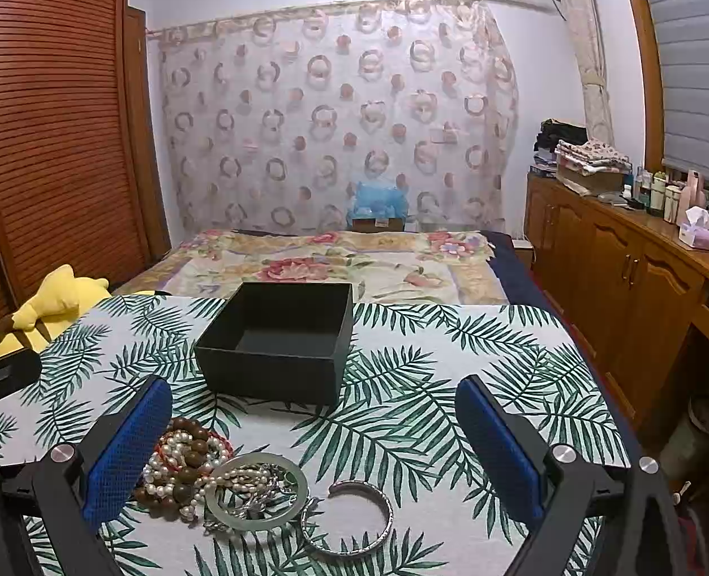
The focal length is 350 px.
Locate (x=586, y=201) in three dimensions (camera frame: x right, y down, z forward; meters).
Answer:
(1.111, -0.394, 1.349)

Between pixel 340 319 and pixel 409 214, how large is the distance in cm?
187.9

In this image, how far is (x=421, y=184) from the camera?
2087 mm

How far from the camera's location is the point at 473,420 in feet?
0.326

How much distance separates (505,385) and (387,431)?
0.410ft

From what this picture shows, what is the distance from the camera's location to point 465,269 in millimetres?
1236

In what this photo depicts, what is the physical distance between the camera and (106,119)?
97.7cm

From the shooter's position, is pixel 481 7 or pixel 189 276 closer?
pixel 189 276

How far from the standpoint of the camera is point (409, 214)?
2162 millimetres

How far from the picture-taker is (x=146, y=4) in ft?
5.012

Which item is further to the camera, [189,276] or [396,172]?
[396,172]

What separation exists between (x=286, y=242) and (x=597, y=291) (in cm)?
143.6

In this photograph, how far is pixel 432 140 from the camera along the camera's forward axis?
1.968 meters

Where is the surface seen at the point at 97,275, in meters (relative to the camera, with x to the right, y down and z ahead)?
(-0.933, -0.042, 1.021)

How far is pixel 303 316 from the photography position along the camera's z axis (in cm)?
39.0

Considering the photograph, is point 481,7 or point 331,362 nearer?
point 331,362

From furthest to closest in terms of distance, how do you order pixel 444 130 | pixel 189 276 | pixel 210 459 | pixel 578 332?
pixel 444 130 > pixel 578 332 > pixel 189 276 > pixel 210 459

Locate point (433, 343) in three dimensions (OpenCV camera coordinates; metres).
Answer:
(0.087, 0.061, 0.373)

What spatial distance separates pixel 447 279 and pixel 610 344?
83.0 cm

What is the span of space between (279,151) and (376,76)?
77.1 centimetres

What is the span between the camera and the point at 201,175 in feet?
6.947

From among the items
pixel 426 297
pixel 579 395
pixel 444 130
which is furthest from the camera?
pixel 444 130

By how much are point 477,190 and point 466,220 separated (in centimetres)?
20.6
